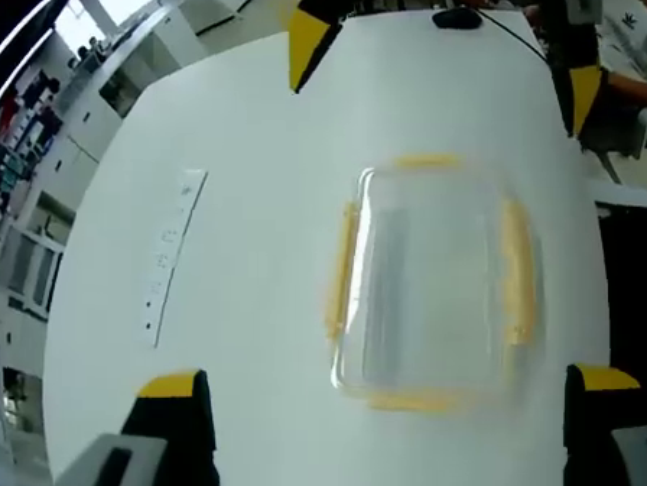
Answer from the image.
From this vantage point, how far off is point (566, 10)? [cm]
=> 7 centimeters
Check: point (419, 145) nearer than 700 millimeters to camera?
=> yes
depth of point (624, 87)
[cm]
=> 38 centimeters
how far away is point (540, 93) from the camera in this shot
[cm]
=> 32 centimeters
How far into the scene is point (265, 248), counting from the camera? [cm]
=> 38 centimeters
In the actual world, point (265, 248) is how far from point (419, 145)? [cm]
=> 23 centimeters
